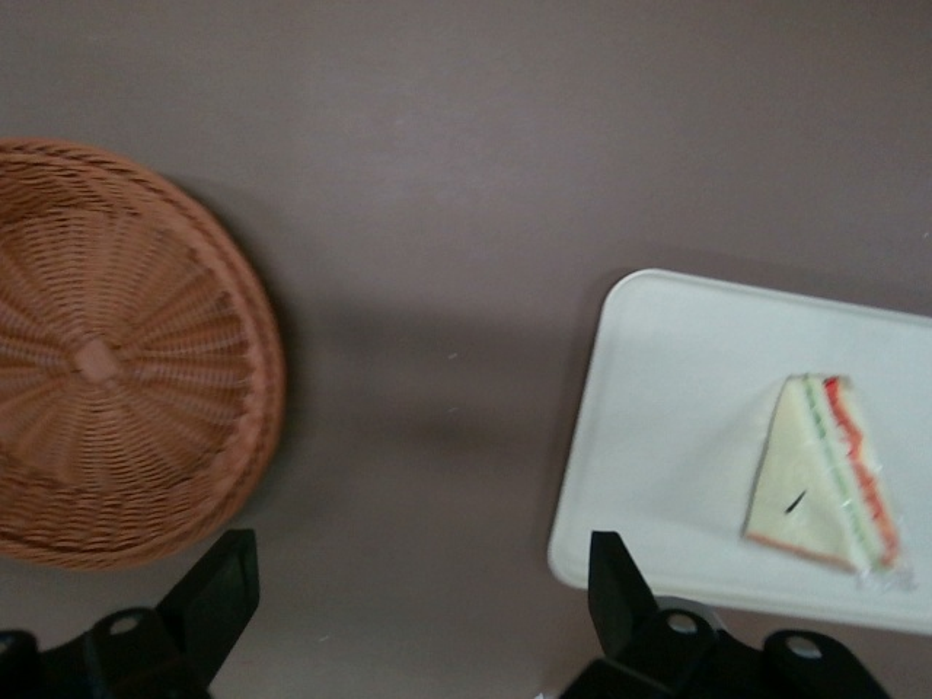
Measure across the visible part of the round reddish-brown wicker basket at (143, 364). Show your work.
Physical size: about 26.9 cm
Opposite edges: (141, 168), (141, 561)
Size in pixels = 561 - 168 = 393 px
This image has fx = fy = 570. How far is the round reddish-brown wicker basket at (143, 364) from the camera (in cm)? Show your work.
Distance from the camera = focal length * physical size / size in pixels = 570 * 26.9 / 393 = 39.0 cm
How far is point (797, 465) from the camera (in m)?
0.42
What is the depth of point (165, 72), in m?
0.38
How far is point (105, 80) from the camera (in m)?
0.38
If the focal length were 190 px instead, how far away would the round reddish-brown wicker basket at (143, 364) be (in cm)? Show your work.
Distance from the camera = focal length * physical size / size in pixels = 190 * 26.9 / 393 = 13.0 cm
